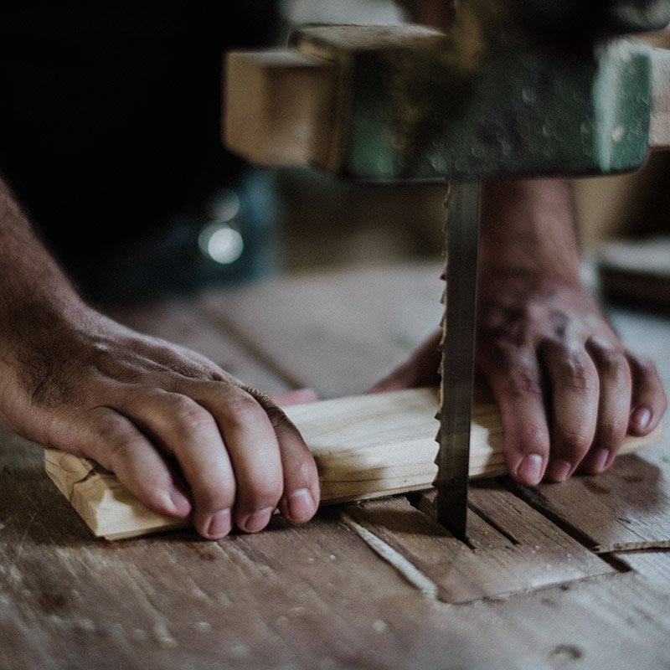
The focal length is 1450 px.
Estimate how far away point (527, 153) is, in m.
0.732
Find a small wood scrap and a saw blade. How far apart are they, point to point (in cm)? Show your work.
Small wood scrap: at (337, 450), depth ≈ 84.2 cm
Saw blade: at (458, 355), depth ≈ 80.4 cm
Gap in the image plane ≈ 8.7 cm
Depth gap = 84.2 − 80.4 = 3.8 cm
Total distance = √(gap in the image plane² + depth gap²) = √(8.7² + 3.8²) = 9.5 cm
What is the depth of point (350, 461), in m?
0.837
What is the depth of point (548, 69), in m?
0.721
